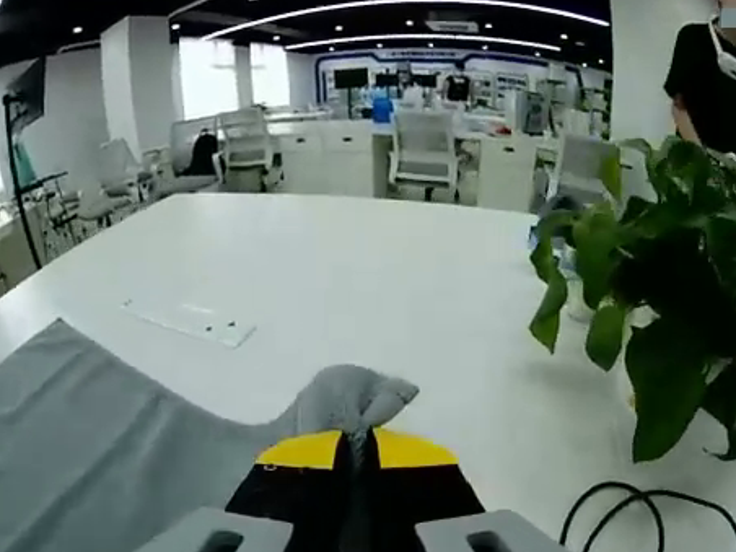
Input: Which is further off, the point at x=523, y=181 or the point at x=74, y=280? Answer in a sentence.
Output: Of the pair the point at x=523, y=181 and the point at x=74, y=280, the one farther out is the point at x=523, y=181.
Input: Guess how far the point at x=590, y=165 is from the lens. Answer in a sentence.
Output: From the lens, the point at x=590, y=165 is about 195.2 cm away.
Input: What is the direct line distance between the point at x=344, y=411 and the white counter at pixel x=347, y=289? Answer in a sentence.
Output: The real-world distance between the point at x=344, y=411 and the white counter at pixel x=347, y=289 is approximately 39.8 cm.
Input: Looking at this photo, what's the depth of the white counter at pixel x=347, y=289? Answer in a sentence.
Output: The distance from the camera to the white counter at pixel x=347, y=289 comes out to 52.2 cm.
